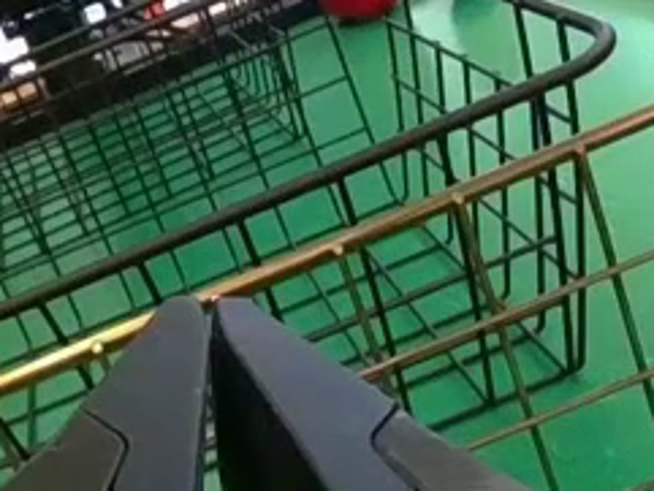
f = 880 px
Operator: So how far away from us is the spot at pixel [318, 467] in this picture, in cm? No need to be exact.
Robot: 7 cm from the camera.
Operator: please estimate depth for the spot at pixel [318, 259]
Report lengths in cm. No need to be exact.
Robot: That's 20 cm.
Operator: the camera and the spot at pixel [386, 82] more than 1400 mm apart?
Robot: No
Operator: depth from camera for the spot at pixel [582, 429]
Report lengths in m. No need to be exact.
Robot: About 0.31 m.
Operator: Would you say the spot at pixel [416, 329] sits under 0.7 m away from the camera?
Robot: Yes
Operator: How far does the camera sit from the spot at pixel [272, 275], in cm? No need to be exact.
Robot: Roughly 20 cm.
